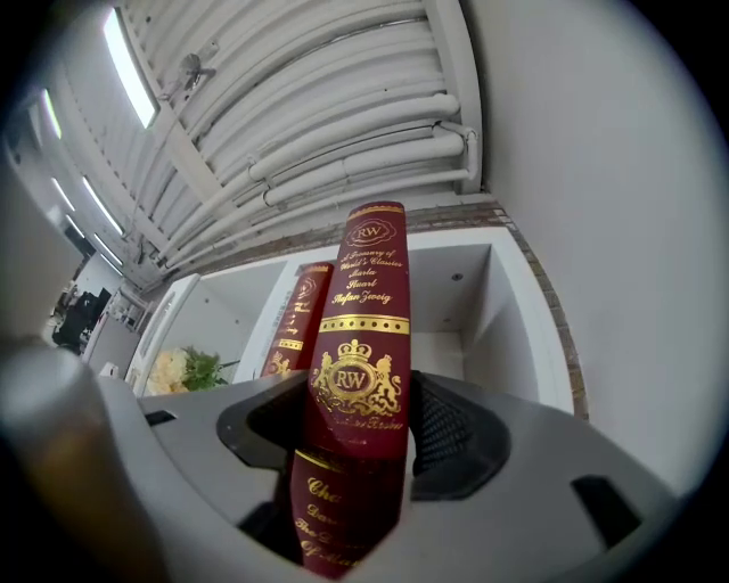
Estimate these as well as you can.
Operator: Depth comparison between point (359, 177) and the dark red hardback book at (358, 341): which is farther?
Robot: Point (359, 177), by depth.
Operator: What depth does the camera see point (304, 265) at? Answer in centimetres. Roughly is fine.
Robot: 24 cm, roughly.
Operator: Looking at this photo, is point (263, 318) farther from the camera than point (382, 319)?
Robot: Yes.
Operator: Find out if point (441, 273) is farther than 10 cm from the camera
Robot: Yes.
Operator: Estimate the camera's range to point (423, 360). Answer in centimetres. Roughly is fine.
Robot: Close to 33 cm.
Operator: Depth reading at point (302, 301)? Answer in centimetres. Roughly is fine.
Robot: Estimated at 19 cm.
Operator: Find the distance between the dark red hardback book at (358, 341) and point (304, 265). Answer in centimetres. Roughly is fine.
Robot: Just about 19 cm.
